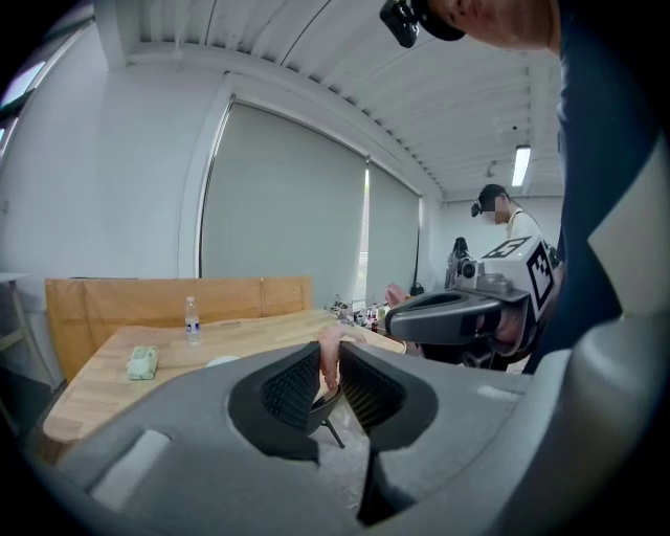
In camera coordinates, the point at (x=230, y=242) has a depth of 112.2 centimetres.
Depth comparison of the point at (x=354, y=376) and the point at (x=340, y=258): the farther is the point at (x=340, y=258).
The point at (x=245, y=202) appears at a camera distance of 116.6 centimetres.
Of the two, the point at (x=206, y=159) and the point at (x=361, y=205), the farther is the point at (x=361, y=205).
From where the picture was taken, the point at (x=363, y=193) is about 209.4 centimetres away.
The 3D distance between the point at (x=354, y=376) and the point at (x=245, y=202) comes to 144.4 centimetres.
